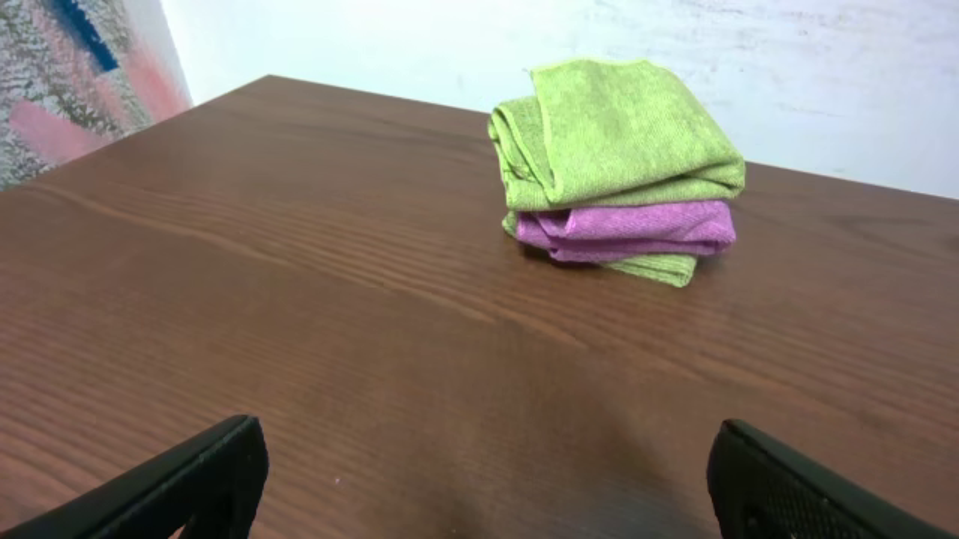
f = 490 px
Query: So how far away from us is the pink-purple cloth in this picture (centimetres)? Roughly is fine. Leave out the unit.
Result: 32
Query: What is the true length of the pink-purple cloth, not its size in pixels (centimetres)? Roughly is fine. Leave out the unit.
Result: 15
